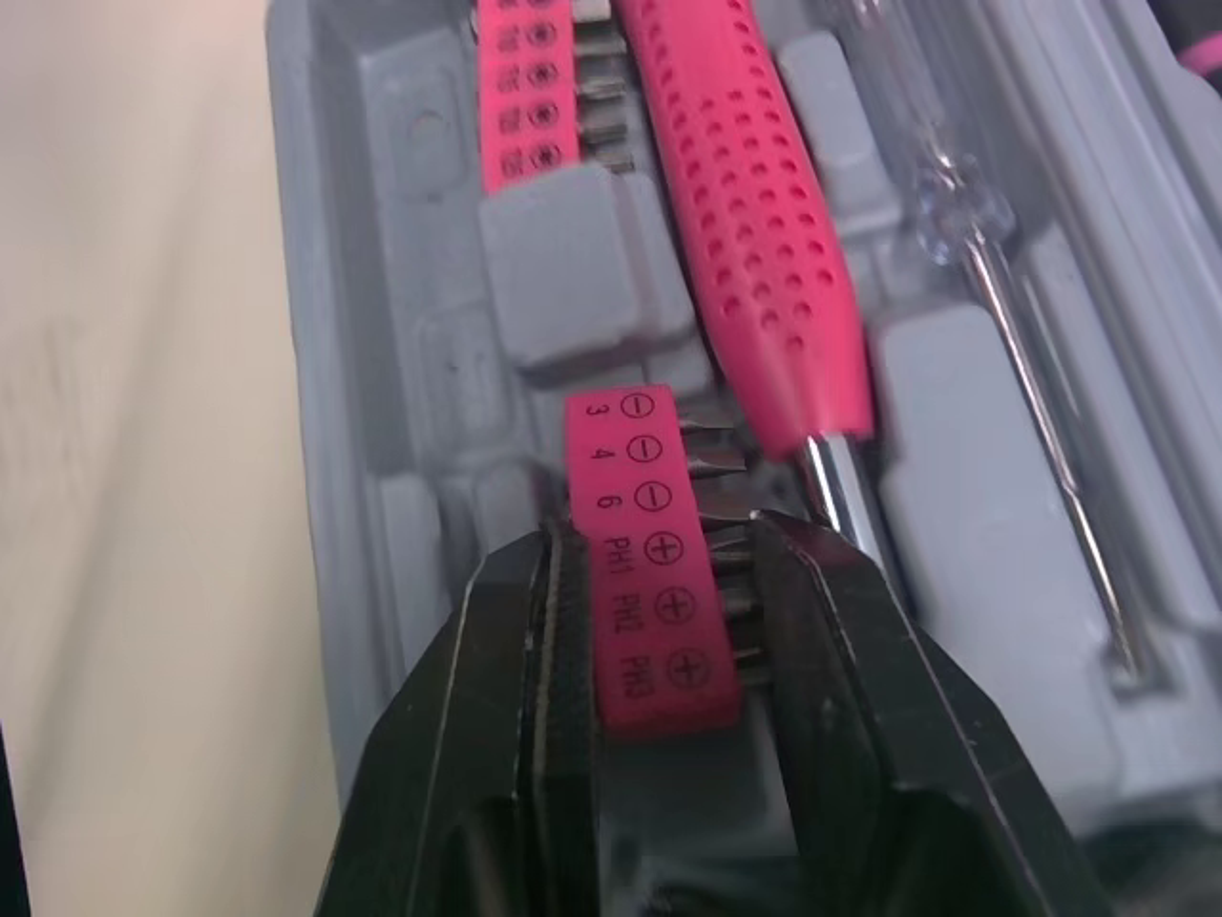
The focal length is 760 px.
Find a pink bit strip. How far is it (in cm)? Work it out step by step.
Position in the image: (648, 554)
Edges: (622, 389), (675, 733)
Apparent size = √((675 - 622)² + (733 - 389)²) = 348 px
Actual size ≈ 4.6 cm
Depth = focal length × actual size / apparent size = 760 × 4.6 / 348 = 10.0 cm
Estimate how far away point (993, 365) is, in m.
0.101
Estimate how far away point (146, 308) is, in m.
0.147
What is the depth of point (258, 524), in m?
0.129
